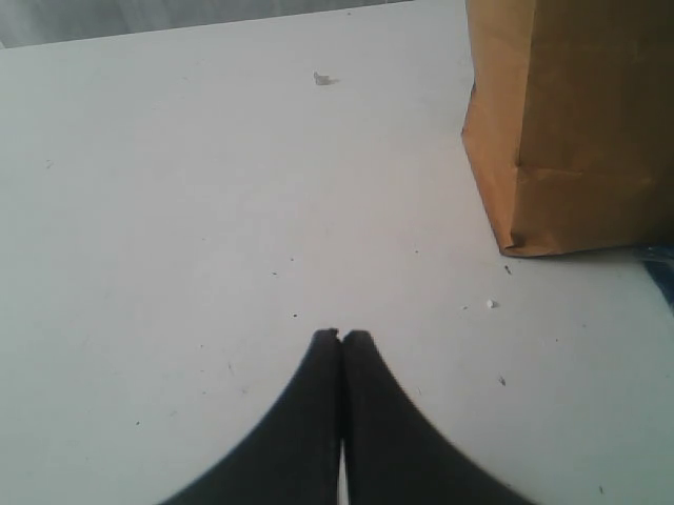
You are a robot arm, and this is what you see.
Does the point at x=117, y=29 lie beyond 1 m of the camera?
No
Does the point at x=77, y=282 lie beyond 0.22 m of the camera?
Yes
Does the point at x=563, y=53 lie beyond 0.1 m of the camera?
Yes
Does the point at x=439, y=341 lie beyond 0.42 m of the camera?
No
